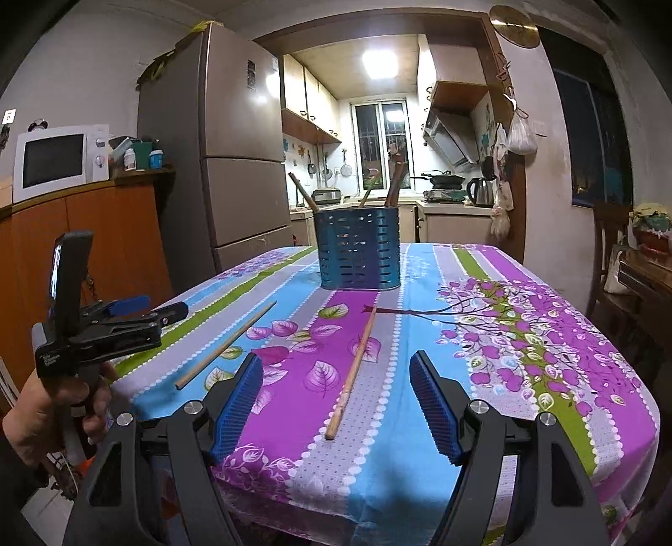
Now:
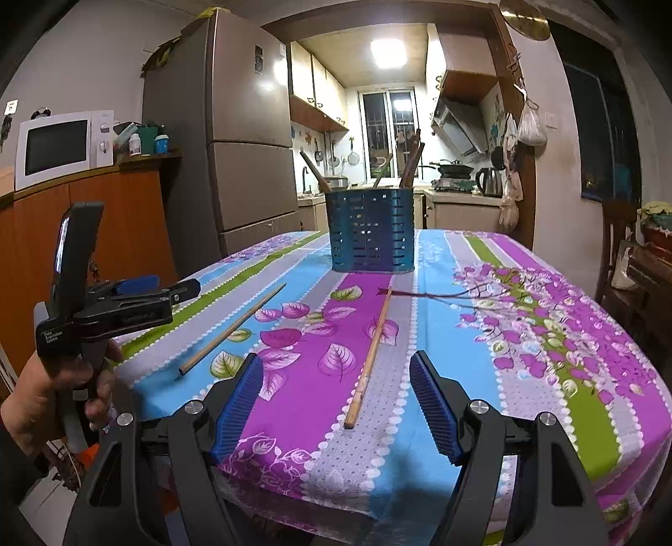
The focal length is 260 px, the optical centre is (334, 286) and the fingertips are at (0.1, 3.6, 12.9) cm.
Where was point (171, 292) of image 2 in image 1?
[160, 316]
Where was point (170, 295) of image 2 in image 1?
[159, 319]
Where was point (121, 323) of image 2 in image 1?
[114, 347]
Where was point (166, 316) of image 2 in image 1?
[156, 341]
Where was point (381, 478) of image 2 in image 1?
[357, 485]
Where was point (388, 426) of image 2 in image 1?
[365, 438]
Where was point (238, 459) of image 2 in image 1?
[230, 466]
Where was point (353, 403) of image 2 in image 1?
[334, 417]
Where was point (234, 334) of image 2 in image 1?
[227, 351]
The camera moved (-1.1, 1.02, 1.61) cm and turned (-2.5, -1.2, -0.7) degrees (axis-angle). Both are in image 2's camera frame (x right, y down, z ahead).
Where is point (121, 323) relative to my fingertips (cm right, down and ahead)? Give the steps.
In image 1: (114, 347)
Lens distortion: too large to triangulate
Depth by eye ≈ 14.1 cm
Right of the camera ≈ -15.7 cm
Down from the camera ≈ 2.7 cm
From the fingertips = (right, down, depth) − fingertips = (-15.7, 2.7, 14.1) − (0.1, 3.6, 12.9) = (-15.8, -0.9, 1.2) cm
If I closed now, would that point be between the fingertips? no
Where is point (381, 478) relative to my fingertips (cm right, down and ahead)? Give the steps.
In image 1: (357, 485)
Lens distortion: too large to triangulate
Depth by eye ≈ 11.3 cm
Right of the camera ≈ 2.6 cm
Down from the camera ≈ 10.7 cm
From the fingertips = (right, down, depth) − fingertips = (2.6, 10.7, 11.3) − (0.1, 3.6, 12.9) = (2.5, 7.1, -1.6) cm
If I closed now, would that point be between the fingertips? no
